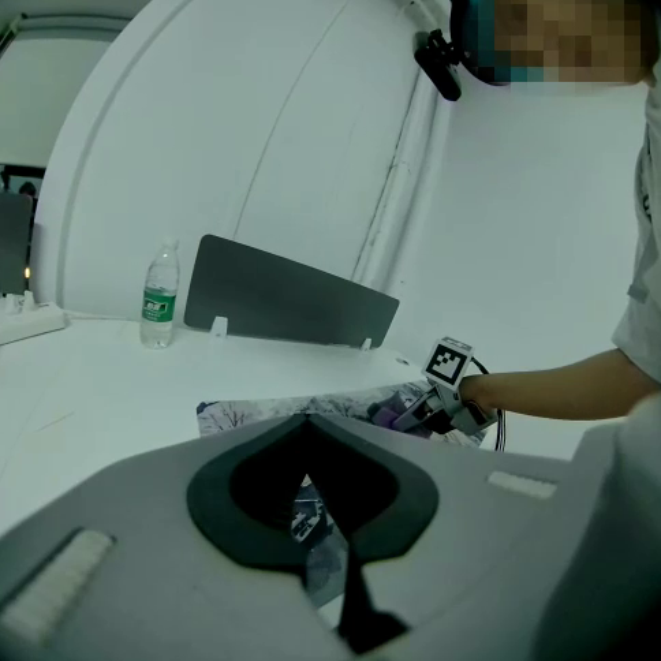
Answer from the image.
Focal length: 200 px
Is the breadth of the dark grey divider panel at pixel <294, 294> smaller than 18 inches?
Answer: Yes
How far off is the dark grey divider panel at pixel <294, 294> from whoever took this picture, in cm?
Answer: 59.9
